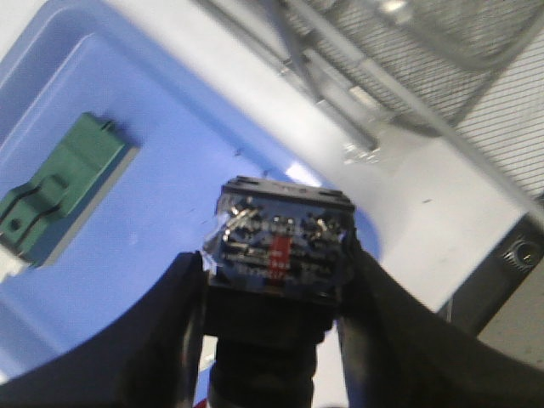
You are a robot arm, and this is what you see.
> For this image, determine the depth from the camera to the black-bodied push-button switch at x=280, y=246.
around 0.109 m
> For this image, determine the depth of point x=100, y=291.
around 0.346 m
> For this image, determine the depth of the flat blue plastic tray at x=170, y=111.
around 0.342 m
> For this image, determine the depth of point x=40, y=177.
around 0.321 m
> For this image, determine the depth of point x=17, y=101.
around 0.340 m
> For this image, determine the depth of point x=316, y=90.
around 0.305 m
